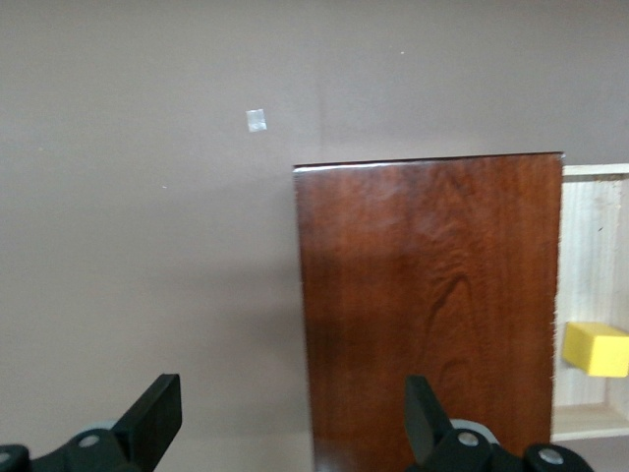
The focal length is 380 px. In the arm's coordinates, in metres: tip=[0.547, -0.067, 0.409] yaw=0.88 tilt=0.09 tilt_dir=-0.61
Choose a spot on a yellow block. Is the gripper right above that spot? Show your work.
Yellow block: pixel (595, 346)
Where the gripper would land: (305, 267)
Error right in the picture ~ 0.335 m
Error up in the picture ~ -0.116 m
Picture right, in the arm's axes = (cos(yaw), sin(yaw)) = (cos(0.88), sin(0.88)) = (0.637, 0.771)
Picture up, in the arm's axes = (-sin(yaw), cos(yaw)) = (-0.771, 0.637)
Move = error right * picture right + error up * picture up = 0.335 * (0.637, 0.771) + (-0.116) * (-0.771, 0.637) = (0.303, 0.184) m
New position = tip + move = (0.547, -0.067) + (0.303, 0.184) = (0.850, 0.117) m
Length of the move = sqrt(0.303**2 + 0.184**2) = 0.354 m
Lined up (within 0.02 m)? 0.354 >= 0.02, so no
